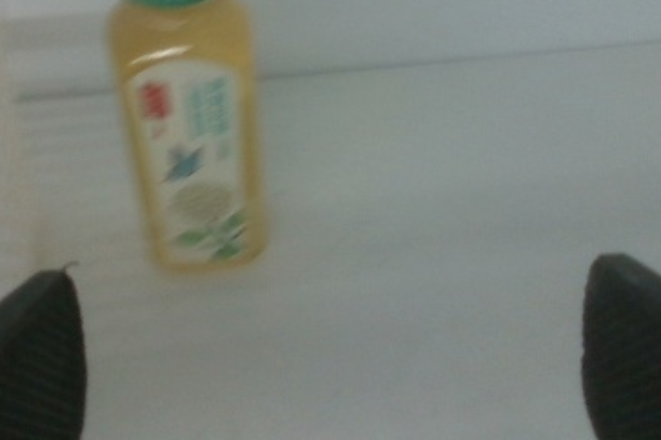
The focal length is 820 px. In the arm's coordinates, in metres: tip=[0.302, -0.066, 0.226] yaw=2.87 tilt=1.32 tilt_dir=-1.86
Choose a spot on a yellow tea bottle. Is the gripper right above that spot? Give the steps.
Yellow tea bottle: pixel (184, 97)
Going straight down, the gripper lands: below the image
Offset right in the image ~ -0.048 m
Offset up in the image ~ 0.191 m
Image right, in the arm's axes = (cos(yaw), sin(yaw)) = (cos(2.87), sin(2.87)) = (-0.963, 0.268)
Image up, in the arm's axes = (-sin(yaw), cos(yaw)) = (-0.268, -0.963)
Move = offset right * image right + offset up * image up = -0.048 * (-0.963, 0.268) + 0.191 * (-0.268, -0.963) = (-0.005, -0.197) m
New position = tip + move = (0.302, -0.066) + (-0.005, -0.197) = (0.297, -0.263) m
Distance to move = sqrt((-0.005)**2 + (-0.197)**2) = 0.197 m
Lined up (within 0.02 m)? 0.197 >= 0.02, so no
